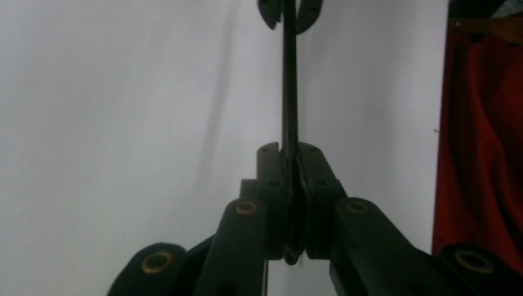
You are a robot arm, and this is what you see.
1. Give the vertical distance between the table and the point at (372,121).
Its height is 0.0 inches.
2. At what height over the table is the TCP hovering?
The drop is 1.6 inches.
